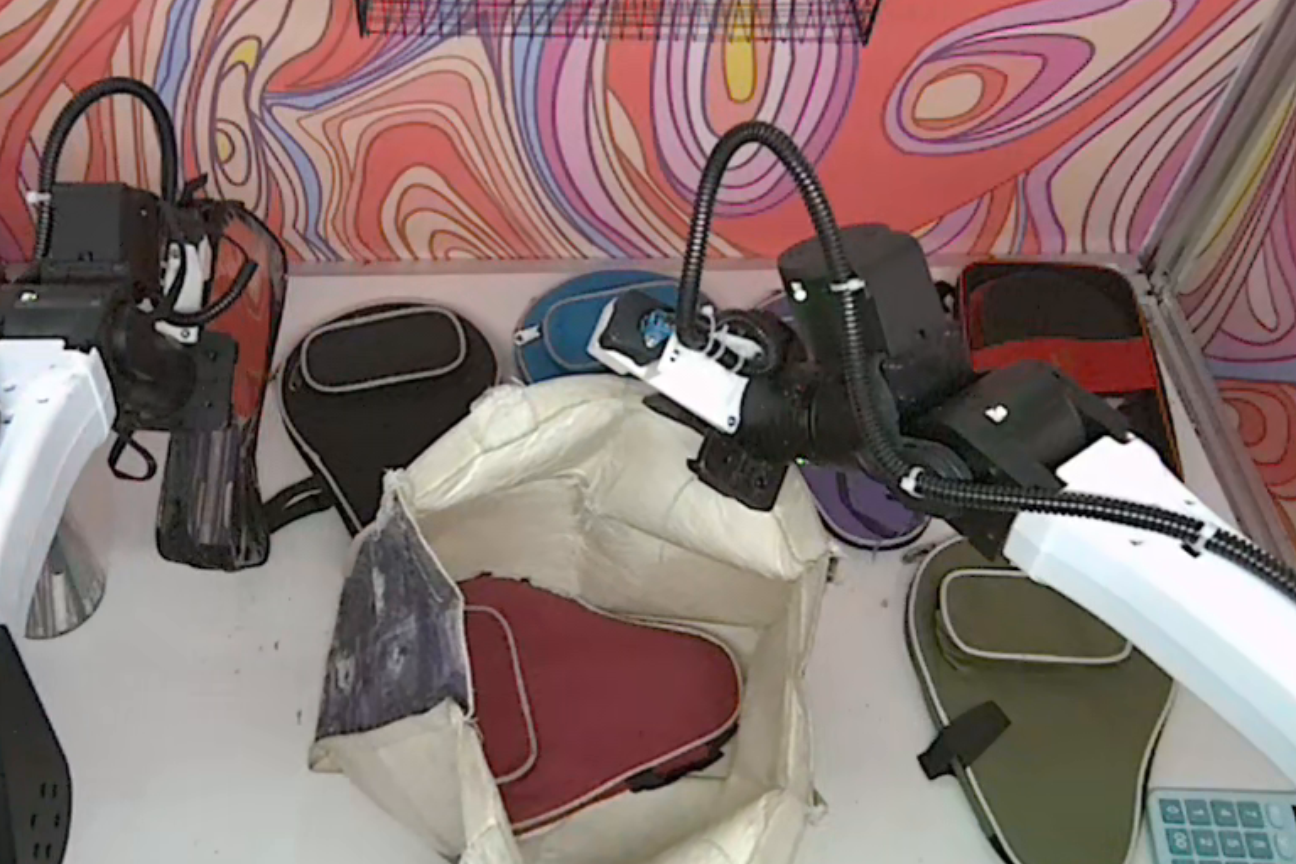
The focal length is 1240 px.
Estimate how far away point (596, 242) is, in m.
1.253
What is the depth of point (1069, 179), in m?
1.196
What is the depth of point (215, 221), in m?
0.900
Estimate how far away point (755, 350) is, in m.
0.689
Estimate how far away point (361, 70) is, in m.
1.093
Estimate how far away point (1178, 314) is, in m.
1.253
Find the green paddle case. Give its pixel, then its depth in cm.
(1036, 704), 91.9 cm
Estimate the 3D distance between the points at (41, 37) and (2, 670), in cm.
74.7
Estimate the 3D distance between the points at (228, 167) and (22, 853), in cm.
79.4
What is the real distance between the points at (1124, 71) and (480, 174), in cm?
58.7
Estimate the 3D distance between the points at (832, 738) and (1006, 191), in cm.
59.1
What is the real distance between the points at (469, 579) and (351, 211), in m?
0.434
